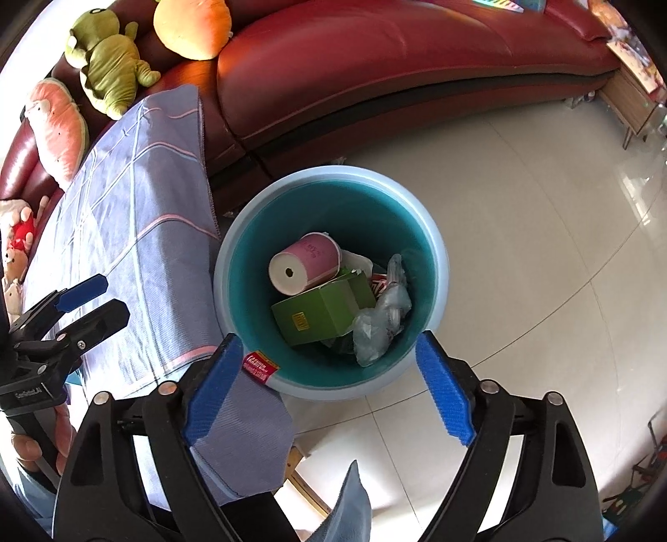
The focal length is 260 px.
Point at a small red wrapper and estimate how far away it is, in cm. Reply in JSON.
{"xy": [261, 367], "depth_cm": 22.3}
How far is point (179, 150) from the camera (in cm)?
31.5
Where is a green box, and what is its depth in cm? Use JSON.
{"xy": [321, 311], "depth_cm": 28.2}
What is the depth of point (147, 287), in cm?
20.5
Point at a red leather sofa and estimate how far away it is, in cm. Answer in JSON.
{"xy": [396, 63], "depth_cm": 37.9}
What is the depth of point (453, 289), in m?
0.612
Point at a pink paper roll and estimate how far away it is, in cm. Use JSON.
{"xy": [307, 263], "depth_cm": 29.6}
